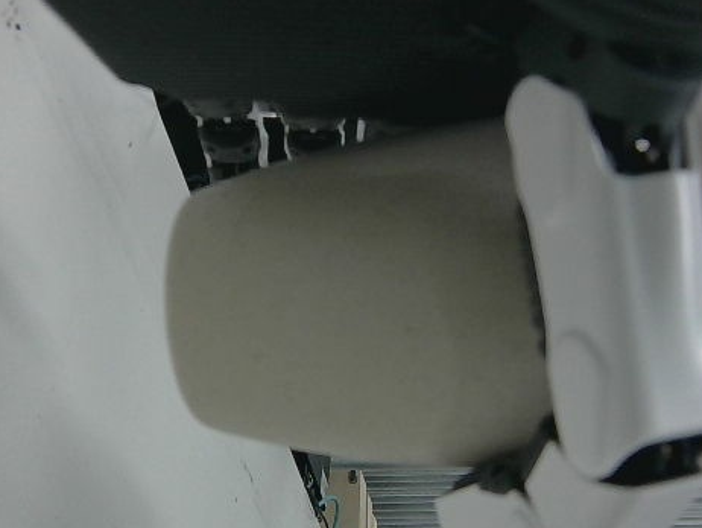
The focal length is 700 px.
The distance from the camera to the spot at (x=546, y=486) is 9.4 centimetres.
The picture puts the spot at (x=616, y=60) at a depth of 7.1 centimetres.
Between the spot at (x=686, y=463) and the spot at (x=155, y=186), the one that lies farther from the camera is the spot at (x=155, y=186).
